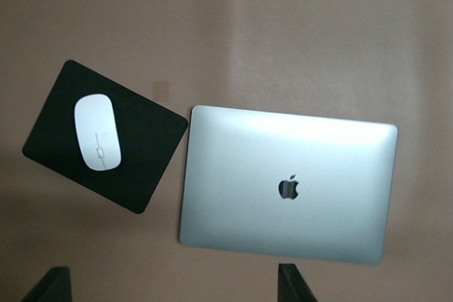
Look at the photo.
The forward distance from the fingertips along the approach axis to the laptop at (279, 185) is 355 mm.
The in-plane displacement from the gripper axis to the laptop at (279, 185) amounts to 130 mm to the right and 36 mm down.
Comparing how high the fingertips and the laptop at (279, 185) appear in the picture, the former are lower.
